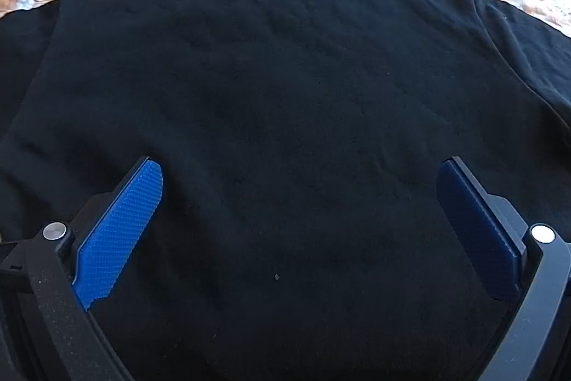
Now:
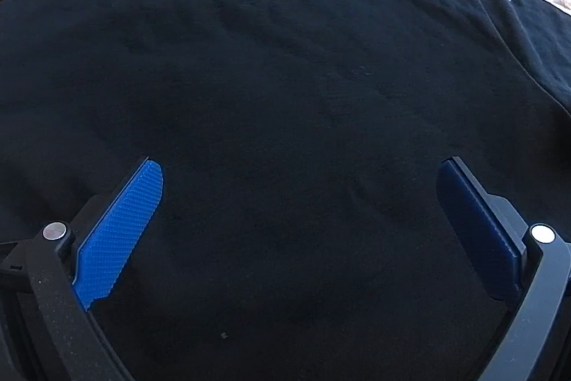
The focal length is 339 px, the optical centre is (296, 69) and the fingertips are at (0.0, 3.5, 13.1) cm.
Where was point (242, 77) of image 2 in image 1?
[288, 72]
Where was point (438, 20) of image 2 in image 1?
[444, 33]
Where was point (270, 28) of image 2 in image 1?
[309, 34]
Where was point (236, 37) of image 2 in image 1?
[282, 40]
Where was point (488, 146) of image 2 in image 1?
[485, 134]
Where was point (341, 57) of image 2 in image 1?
[366, 60]
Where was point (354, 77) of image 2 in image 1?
[377, 75]
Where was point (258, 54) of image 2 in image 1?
[300, 54]
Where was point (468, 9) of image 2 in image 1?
[469, 24]
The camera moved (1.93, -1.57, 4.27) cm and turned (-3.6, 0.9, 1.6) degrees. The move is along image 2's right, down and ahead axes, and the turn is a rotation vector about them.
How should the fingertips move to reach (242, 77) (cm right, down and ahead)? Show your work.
Same point in image 1: (288, 72)
Lens distortion: small
Corrected for the turn = (288, 72) rotated by (3.6, -0.9, -1.6) degrees = (282, 51)
Shift in x = 282 - 242 = 40 px
Pixels from centre = 282 - 296 = -14 px
Depth = (focal length × move right - pixels from centre × move ahead) / shift = (339 × 1.93 - (-14) × 4.27) / 40 = (654.27 - (-59.78)) / 40 = 714.05 / 40 = 17.9 cm
Right of the camera = (x - centre x) × depth / focal length = (242 - 296) × 17.9 / 339 = -2.9 cm
Down from the camera = (y - centre y) × depth / focal length = (77 - 69) × 17.9 / 339 = 0.4 cm
From the fingertips = (right, down, depth) - fingertips = (-2.9, 0.4, 17.9) - (0.0, 3.5, 13.1) = (-2.9, -3.1, 4.8) cm
Would the fingertips close on that exact spot? no
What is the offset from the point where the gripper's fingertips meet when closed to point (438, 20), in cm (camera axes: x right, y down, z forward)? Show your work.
Same point in image 1: (444, 33)
Lens distortion: too large to triangulate
Estimated depth ≈ 20.8 cm
Right of the camera ≈ 9.3 cm
Down from the camera ≈ -3.2 cm
From the fingertips = (right, down, depth) - fingertips = (9.3, -3.2, 20.8) - (0.0, 3.5, 13.1) = (9.3, -6.7, 7.7) cm
Would the fingertips close on that exact spot? no
